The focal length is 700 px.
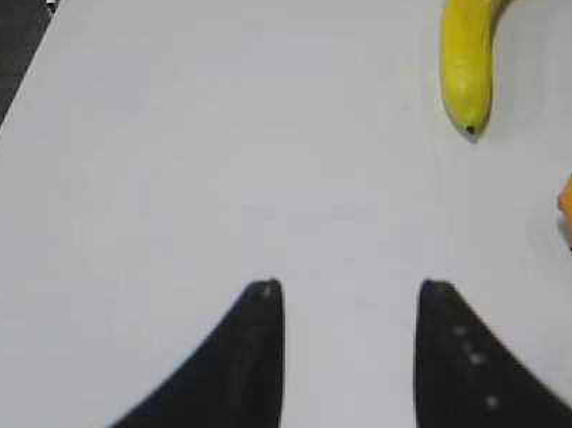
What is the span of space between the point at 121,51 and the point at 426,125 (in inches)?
8.49

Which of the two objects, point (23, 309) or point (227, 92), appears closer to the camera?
point (23, 309)

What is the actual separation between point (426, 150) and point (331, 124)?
0.060 metres

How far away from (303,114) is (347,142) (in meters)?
0.036

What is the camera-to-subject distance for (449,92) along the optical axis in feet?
1.268

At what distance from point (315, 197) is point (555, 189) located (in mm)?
129

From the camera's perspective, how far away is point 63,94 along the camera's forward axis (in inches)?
18.14

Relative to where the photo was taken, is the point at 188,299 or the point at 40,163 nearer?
the point at 188,299

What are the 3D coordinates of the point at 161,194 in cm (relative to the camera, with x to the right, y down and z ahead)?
(-7.1, -1.1, 40.4)

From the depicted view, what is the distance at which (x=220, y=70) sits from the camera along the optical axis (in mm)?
451

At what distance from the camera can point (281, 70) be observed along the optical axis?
1.454 feet

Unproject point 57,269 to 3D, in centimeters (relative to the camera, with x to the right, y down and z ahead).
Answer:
(-12.2, 2.9, 38.9)

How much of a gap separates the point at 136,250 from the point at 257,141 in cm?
9.3

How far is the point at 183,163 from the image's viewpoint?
1.356 feet

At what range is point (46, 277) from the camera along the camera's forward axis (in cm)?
38.8

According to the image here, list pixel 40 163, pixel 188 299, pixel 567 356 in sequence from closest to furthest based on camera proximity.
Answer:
pixel 567 356, pixel 188 299, pixel 40 163

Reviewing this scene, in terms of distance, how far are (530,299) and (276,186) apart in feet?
0.485

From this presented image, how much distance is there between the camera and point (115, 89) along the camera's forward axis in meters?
0.455

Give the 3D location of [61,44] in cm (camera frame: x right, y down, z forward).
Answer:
(-15.5, -11.8, 48.8)

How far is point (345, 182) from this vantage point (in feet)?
1.277

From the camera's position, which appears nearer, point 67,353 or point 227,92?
point 67,353

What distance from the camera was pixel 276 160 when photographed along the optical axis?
0.405 m

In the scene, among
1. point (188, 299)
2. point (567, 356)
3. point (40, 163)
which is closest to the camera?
point (567, 356)
